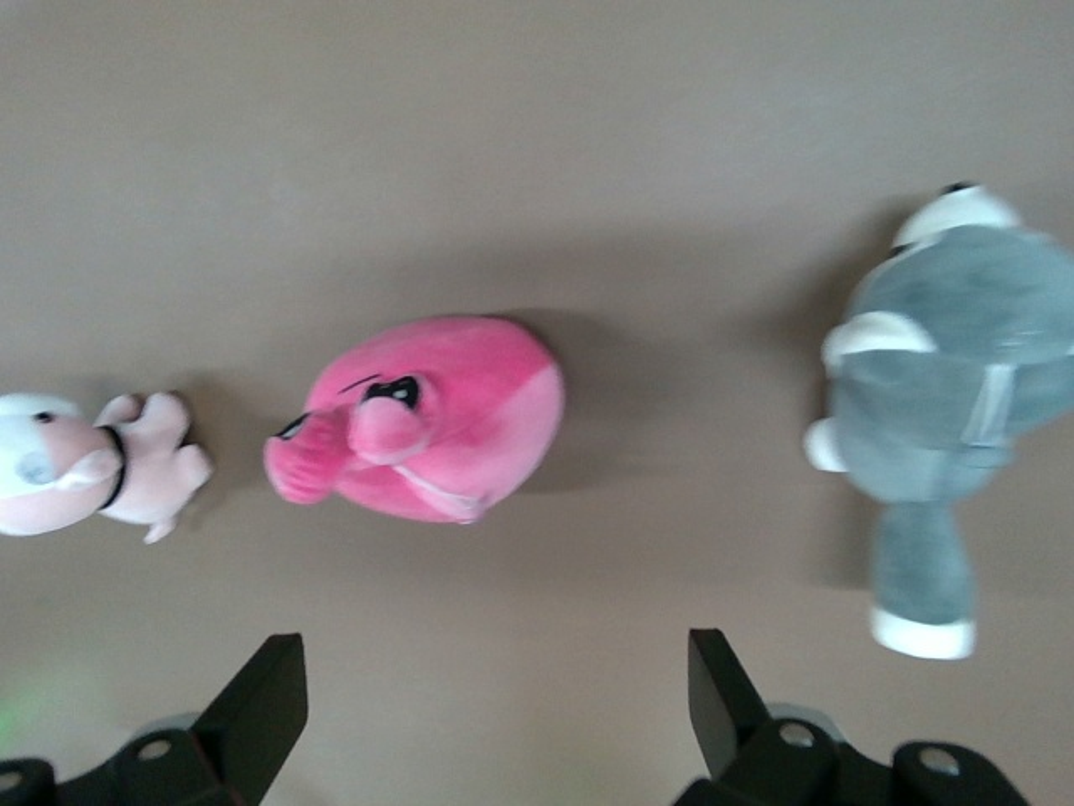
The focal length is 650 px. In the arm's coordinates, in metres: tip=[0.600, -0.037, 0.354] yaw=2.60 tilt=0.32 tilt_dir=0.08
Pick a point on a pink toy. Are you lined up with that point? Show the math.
Pink toy: pixel (427, 423)
Spot straight below the gripper: (642, 350)
Gap right in the image: about -0.103 m
Gap up in the image: about -0.012 m
Image right, in the arm's axes = (cos(yaw), sin(yaw)) = (cos(2.60), sin(2.60)) = (-0.857, 0.516)
Image up, in the arm's axes = (-sin(yaw), cos(yaw)) = (-0.516, -0.857)
Move = gap right * image right + gap up * image up = -0.103 * (-0.857, 0.516) + (-0.012) * (-0.516, -0.857) = (0.094, -0.043) m
Target = tip + move = (0.600, -0.037) + (0.094, -0.043) = (0.694, -0.080) m
Distance to move = sqrt(0.094^2 + (-0.043)^2) = 0.103 m
Lined up (within 0.02 m)? 0.103 >= 0.02, so no
